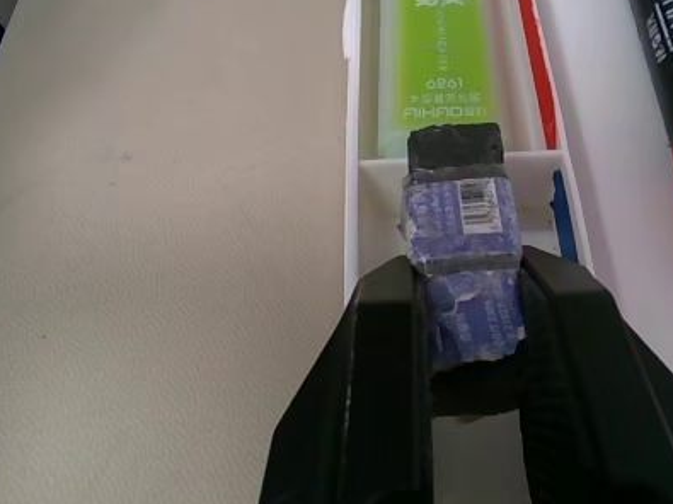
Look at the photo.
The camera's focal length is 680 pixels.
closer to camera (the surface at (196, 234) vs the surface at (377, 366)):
the surface at (377, 366)
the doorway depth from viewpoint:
not in this picture
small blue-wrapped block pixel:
(459, 218)
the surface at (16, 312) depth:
13.5cm
